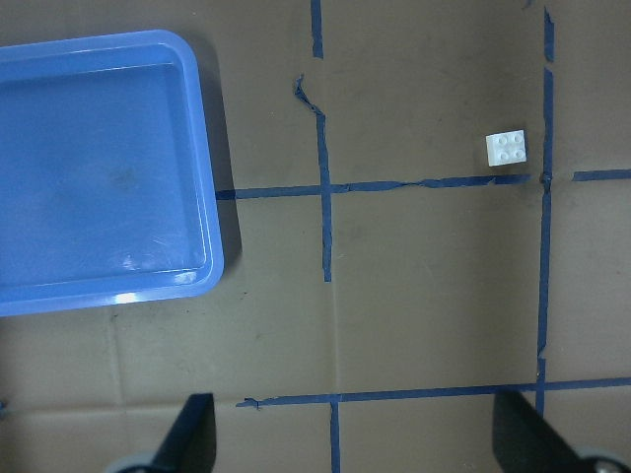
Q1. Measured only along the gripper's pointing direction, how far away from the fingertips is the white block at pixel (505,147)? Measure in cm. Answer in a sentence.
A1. Along where the gripper points, the separation between its tips and the white block at pixel (505,147) is 31.4 centimeters.

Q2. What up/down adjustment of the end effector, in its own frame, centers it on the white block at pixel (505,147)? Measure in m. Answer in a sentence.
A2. The up/down offset of the white block at pixel (505,147) from the tool axis, in the gripper's own frame, is 0.120 meters up.

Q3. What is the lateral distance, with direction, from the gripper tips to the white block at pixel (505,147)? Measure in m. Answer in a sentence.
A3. The left/right displacement of the white block at pixel (505,147) relative to the tool tip is 0.178 meters right.

